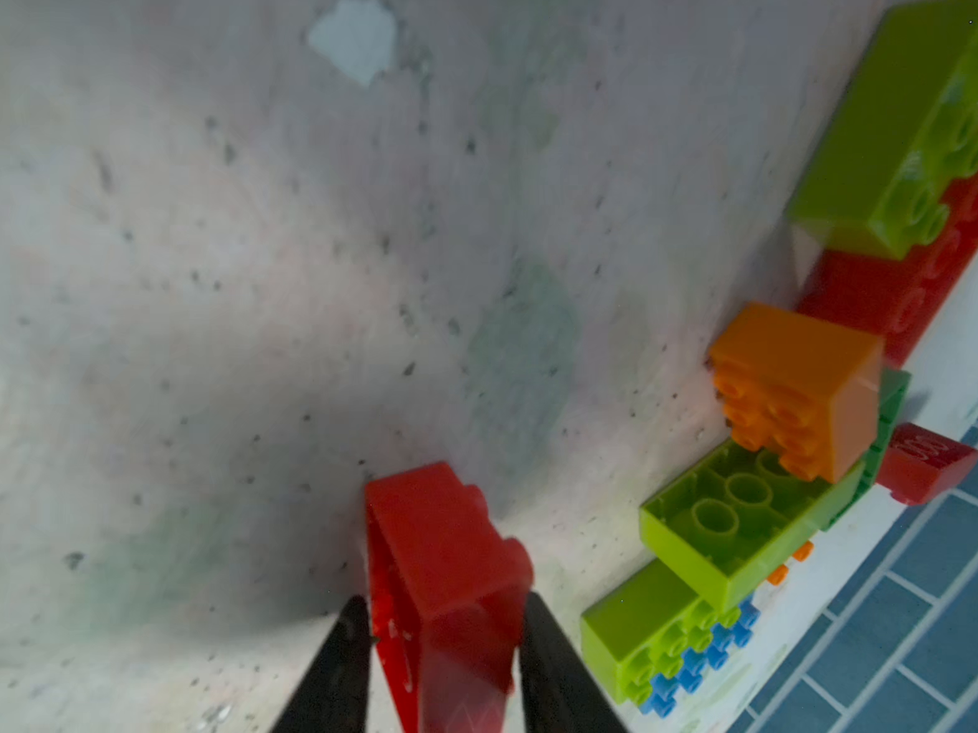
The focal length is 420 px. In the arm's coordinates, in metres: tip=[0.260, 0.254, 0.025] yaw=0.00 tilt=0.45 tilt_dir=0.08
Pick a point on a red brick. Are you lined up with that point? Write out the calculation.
Red brick: pixel (446, 554)
Spot straight below the gripper: (436, 611)
Gap right in the image ≈ -0.003 m
Gap up in the image ≈ 0.027 m
Image right, in the arm's axes = (cos(yaw), sin(yaw)) = (cos(0.00), sin(0.00)) = (1.000, 0.000)
Image up, in the arm's axes = (-sin(yaw), cos(yaw)) = (0.000, 1.000)
Move = gap right × image right + gap up × image up = -0.003 × (1.000, 0.000) + 0.027 × (0.000, 1.000) = (-0.003, 0.027) m
Target = tip + move = (0.260, 0.254) + (-0.003, 0.027) = (0.257, 0.281) m
Distance to move = √((-0.003)² + 0.027²) = 0.027 m
Lined up (within 0.02 m)? 0.027 ≥ 0.02, so no
